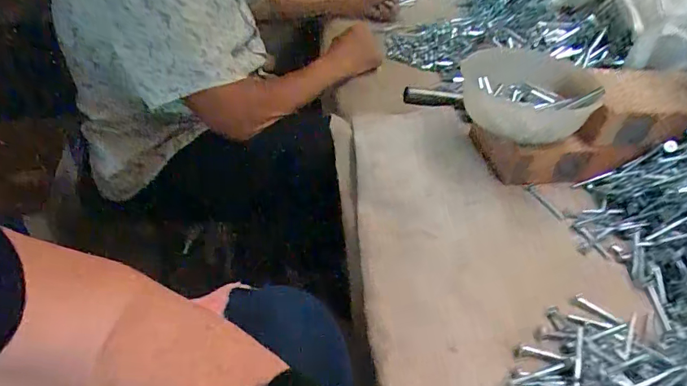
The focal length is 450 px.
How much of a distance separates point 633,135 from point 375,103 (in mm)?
385

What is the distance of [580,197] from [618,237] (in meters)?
0.07

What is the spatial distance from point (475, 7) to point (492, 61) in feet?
1.93

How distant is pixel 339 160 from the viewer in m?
0.53

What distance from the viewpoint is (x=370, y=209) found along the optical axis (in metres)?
0.47

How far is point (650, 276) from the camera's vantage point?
1.393 feet

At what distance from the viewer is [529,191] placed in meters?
0.53

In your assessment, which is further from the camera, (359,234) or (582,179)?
(582,179)

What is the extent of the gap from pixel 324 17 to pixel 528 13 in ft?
1.48

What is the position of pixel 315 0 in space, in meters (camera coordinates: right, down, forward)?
(-0.056, -0.396, 0.931)

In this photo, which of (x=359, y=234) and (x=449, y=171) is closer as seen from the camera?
(x=359, y=234)

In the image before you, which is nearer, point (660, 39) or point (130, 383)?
point (130, 383)

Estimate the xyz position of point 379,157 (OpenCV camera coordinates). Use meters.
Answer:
(0.042, -0.042, 0.523)

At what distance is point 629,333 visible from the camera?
0.35 m

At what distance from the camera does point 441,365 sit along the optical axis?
1.117 feet

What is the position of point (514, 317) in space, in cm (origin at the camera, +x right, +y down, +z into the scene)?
(14.6, 10.7, 37.8)

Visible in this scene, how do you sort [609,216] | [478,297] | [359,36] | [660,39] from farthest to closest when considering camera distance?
1. [359,36]
2. [660,39]
3. [609,216]
4. [478,297]

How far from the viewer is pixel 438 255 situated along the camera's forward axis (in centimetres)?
43.0

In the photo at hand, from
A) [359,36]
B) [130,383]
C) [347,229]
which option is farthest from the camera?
[359,36]

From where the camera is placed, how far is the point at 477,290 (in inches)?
15.70

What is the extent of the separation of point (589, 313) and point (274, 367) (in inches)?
11.61

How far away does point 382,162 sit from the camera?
51.9 cm

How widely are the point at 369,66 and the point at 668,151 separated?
465 millimetres
